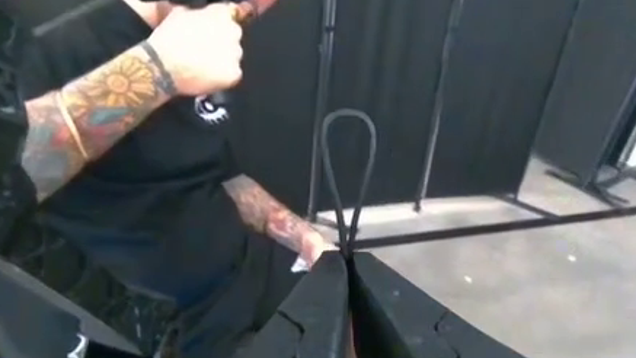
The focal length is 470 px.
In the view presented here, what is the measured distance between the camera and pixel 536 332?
1758mm

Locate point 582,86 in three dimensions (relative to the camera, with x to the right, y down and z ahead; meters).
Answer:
(1.336, -0.466, 2.395)

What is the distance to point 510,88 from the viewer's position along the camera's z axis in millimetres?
2137

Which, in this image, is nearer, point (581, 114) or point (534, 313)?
point (534, 313)

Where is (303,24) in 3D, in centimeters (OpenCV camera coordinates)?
(-5.4, -56.2, 171.8)

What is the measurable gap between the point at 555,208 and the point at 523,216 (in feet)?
0.644

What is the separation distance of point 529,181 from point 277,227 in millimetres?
2221

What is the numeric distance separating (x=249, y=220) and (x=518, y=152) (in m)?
1.857

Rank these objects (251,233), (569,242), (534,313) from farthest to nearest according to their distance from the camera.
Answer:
1. (569,242)
2. (534,313)
3. (251,233)

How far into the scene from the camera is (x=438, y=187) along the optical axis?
2.336m

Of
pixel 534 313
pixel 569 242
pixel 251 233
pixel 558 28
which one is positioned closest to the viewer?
pixel 251 233

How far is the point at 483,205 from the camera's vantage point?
2.478 meters

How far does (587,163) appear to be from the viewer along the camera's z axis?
2571 mm

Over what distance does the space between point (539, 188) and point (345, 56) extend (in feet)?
4.820

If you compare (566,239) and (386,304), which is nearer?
(386,304)

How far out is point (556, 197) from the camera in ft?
8.380

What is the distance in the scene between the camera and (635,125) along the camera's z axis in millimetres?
2516

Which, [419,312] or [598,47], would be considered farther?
[598,47]

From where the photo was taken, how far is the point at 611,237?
2269mm

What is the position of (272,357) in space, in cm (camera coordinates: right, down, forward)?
(-0.6, 2.3, 6.0)

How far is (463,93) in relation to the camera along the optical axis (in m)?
2.082

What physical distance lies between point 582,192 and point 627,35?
841 millimetres

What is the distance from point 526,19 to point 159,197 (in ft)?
6.055
